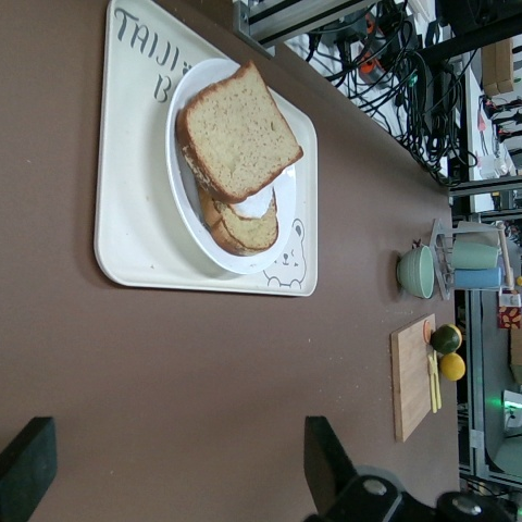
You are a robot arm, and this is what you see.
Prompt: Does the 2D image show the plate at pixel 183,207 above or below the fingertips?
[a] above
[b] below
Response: a

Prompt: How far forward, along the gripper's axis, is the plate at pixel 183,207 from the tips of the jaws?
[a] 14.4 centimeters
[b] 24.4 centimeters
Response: b

